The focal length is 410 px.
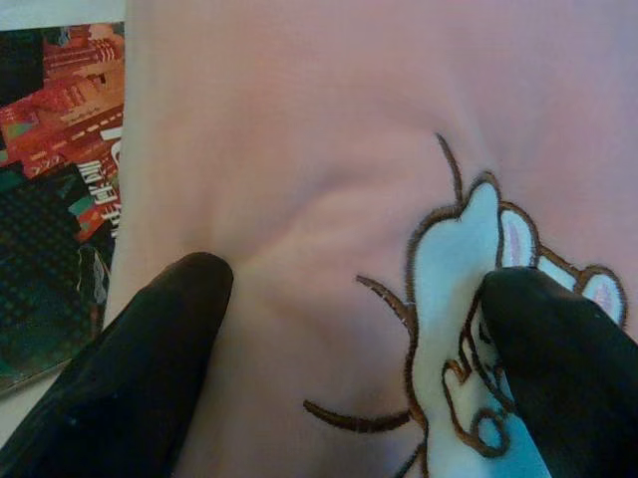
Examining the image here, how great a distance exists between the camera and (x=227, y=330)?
0.090 metres

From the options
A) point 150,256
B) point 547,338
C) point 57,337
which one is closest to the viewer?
point 547,338

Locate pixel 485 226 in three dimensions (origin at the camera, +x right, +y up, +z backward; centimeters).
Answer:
(3.8, 0.3, -9.7)

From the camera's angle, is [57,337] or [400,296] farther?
[57,337]

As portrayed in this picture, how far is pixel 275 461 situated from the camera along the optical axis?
0.260ft

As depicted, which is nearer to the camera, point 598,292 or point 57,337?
point 598,292

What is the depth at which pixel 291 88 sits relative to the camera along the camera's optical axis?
87 millimetres

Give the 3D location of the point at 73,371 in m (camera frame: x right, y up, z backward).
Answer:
(-0.037, -0.019, -0.060)

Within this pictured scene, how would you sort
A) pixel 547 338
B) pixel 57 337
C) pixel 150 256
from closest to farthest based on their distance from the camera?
1. pixel 547 338
2. pixel 150 256
3. pixel 57 337

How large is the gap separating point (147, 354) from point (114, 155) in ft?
0.476

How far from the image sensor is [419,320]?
3.43 inches

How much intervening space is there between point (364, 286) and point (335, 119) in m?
0.036

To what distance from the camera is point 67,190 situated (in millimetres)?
169

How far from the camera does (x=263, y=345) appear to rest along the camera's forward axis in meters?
0.086

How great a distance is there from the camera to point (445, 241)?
9.1 cm

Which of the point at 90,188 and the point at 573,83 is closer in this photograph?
the point at 573,83

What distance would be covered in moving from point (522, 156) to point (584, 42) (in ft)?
0.117

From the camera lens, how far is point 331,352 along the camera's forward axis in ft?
0.270

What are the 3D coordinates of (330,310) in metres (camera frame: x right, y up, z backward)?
(0.001, -0.014, -0.084)

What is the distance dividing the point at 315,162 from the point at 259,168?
1.2 centimetres

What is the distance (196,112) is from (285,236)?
0.115 feet

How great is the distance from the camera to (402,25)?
0.089 metres

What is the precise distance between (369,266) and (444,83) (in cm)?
4.6
